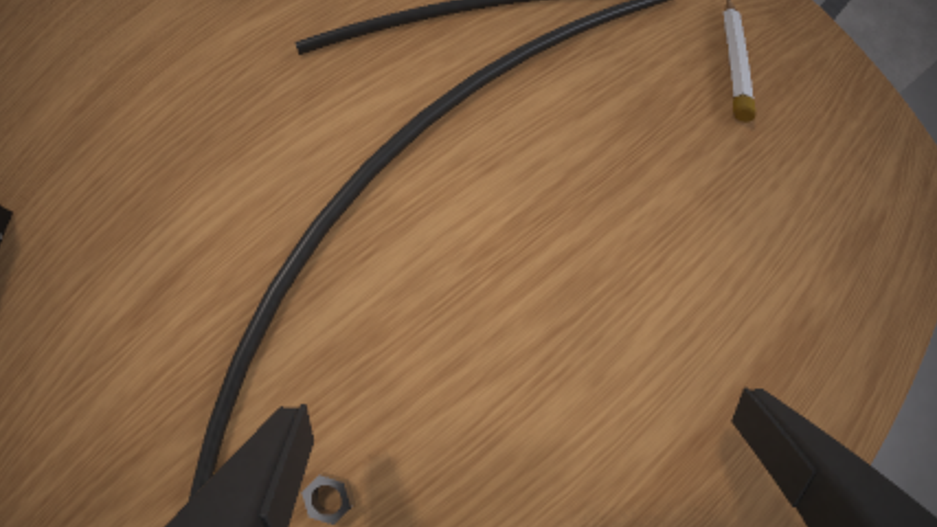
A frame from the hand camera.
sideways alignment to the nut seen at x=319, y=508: left 5.7 cm
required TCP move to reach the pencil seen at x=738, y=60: right 10.6 cm, up 9.7 cm, forward 10.3 cm
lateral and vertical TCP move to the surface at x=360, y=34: left 5.3 cm, up 9.4 cm
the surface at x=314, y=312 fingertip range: 7.6 cm
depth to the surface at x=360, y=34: 15.5 cm
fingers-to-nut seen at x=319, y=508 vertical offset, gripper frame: down 3.9 cm
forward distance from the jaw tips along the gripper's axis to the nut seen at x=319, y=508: 0.8 cm
